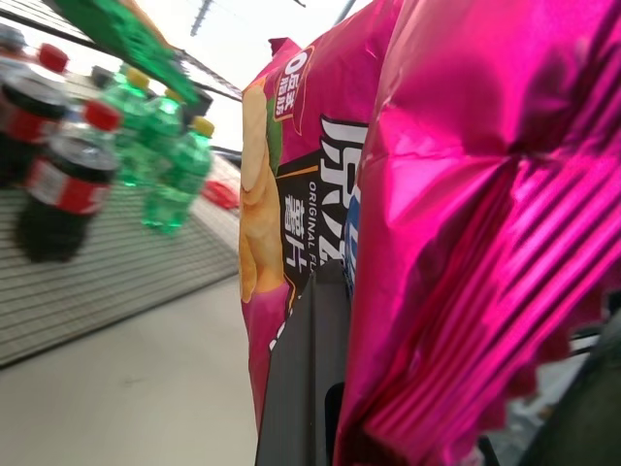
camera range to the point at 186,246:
52.4 cm
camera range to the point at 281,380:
6.7 cm
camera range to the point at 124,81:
46.6 cm
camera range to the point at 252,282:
15.4 cm
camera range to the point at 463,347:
5.6 cm
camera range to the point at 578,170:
5.0 cm
